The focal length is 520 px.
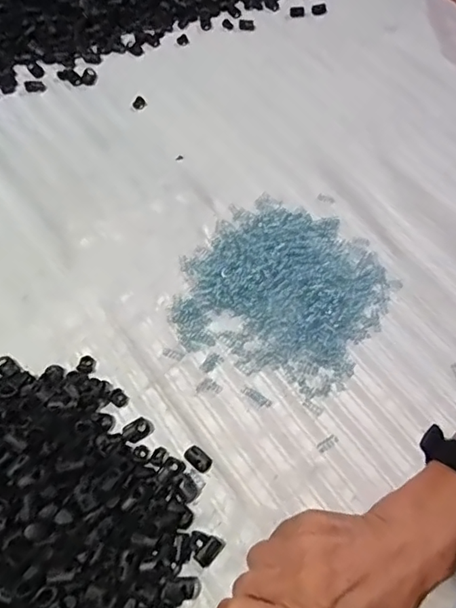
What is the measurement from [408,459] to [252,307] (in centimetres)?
18.1

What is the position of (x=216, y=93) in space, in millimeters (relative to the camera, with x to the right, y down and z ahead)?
(-11, -247, 604)

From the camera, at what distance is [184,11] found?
671 millimetres

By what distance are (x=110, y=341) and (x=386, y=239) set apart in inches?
10.85

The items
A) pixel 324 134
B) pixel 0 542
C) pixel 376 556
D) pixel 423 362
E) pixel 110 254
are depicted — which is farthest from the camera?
pixel 324 134

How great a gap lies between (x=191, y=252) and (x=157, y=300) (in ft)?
0.19

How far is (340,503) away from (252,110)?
0.43 metres

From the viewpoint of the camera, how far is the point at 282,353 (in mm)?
447

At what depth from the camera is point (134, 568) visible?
369 mm

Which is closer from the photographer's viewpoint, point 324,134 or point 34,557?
point 34,557

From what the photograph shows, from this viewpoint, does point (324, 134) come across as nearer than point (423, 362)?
No

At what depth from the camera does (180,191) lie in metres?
0.54

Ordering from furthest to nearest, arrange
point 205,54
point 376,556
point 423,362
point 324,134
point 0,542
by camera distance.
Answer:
point 205,54
point 324,134
point 423,362
point 0,542
point 376,556

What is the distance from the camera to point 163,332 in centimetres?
46.2

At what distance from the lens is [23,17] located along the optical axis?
64.2 cm

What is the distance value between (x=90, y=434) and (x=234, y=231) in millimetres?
221

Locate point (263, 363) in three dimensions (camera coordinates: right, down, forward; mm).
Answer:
(32, 50, 444)

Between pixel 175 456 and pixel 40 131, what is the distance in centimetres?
38.5

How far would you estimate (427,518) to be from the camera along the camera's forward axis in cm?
30.8

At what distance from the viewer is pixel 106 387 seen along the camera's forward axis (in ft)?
1.46

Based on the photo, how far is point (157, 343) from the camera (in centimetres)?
45.8

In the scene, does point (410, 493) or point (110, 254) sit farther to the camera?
point (110, 254)

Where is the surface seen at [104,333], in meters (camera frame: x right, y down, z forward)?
(-0.104, 0.024, 0.473)
